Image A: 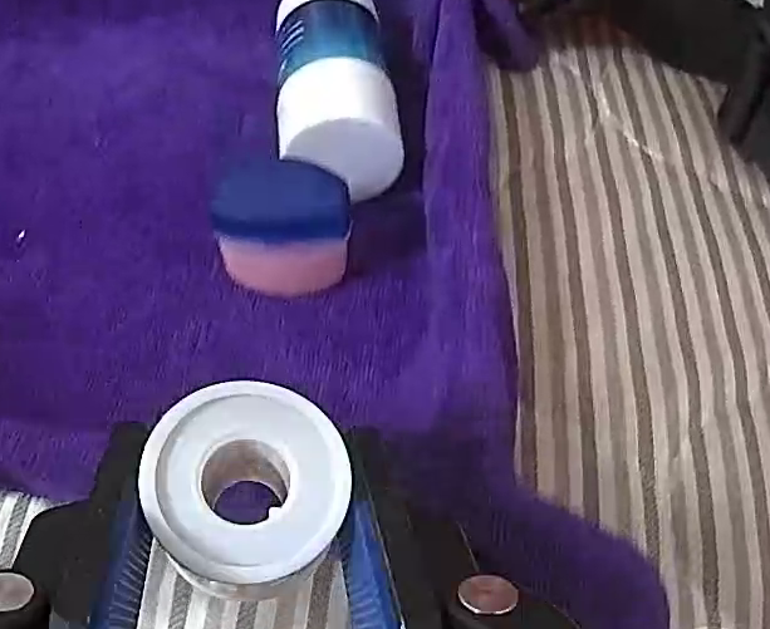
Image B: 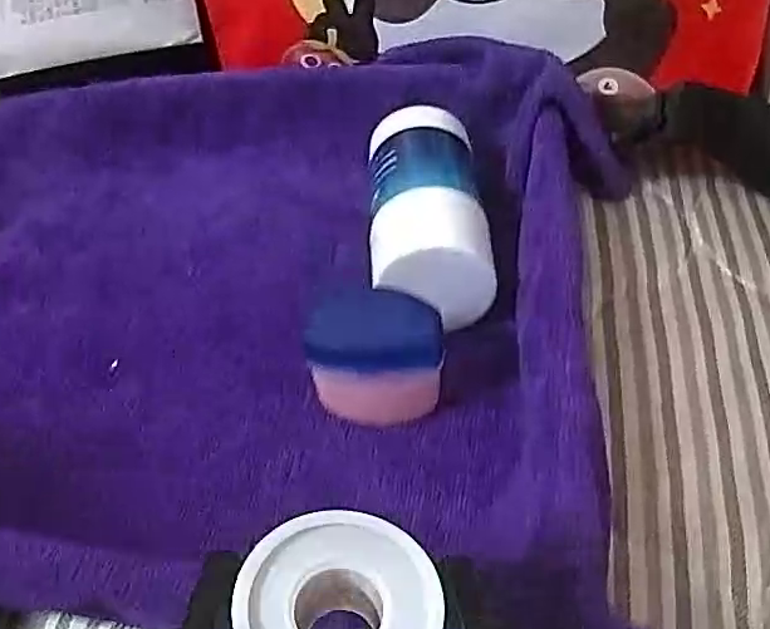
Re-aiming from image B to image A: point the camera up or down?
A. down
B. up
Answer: A
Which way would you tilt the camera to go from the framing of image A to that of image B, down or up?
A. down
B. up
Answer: B
